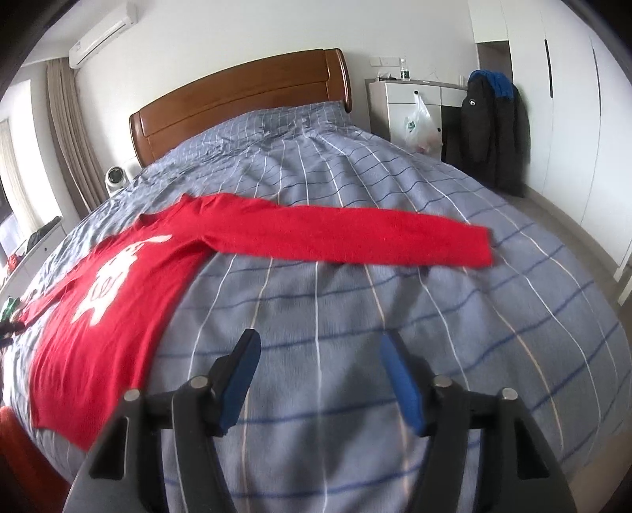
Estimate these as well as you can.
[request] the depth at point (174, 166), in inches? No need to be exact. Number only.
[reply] 43
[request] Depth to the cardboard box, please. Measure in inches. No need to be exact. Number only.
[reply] not found
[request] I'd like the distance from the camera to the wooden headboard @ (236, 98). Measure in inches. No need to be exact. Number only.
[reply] 54
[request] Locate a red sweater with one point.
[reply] (118, 299)
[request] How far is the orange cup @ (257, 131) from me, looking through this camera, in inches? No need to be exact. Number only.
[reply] no orange cup in this image
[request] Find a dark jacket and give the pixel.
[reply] (493, 130)
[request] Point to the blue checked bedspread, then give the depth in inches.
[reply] (355, 315), 7 inches
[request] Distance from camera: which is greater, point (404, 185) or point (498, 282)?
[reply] point (404, 185)
